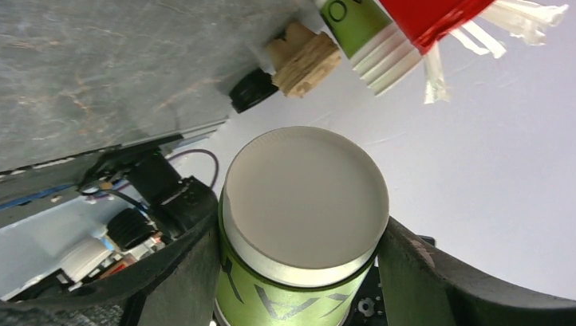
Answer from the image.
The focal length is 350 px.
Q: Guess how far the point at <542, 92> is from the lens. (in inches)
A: It's roughly 26.3 inches from the lens.
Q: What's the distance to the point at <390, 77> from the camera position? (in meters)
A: The camera is 0.479 meters from the point at <390, 77>.
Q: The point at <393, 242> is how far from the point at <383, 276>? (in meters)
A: approx 0.024 meters
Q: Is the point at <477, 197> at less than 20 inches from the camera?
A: No.
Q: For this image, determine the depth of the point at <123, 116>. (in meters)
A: Close to 0.366 meters.
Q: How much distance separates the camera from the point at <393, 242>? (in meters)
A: Somewhere near 0.110 meters.
